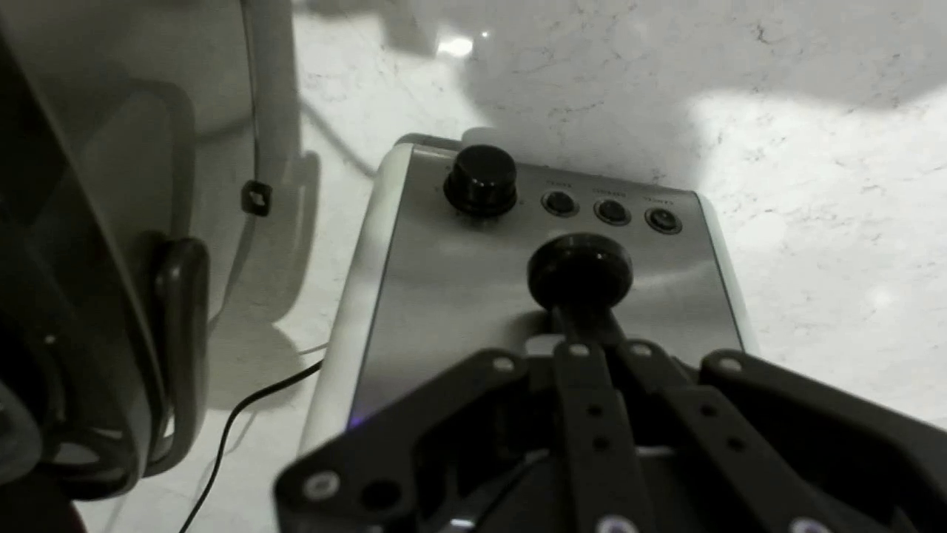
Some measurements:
Q: From this photo, how wide is the dial at (482, 180), in centimetres?
A: 2.9 centimeters
Q: Which is further into the scene, the black lever at (580, 268) or the dial at (482, 180)?
A: The dial
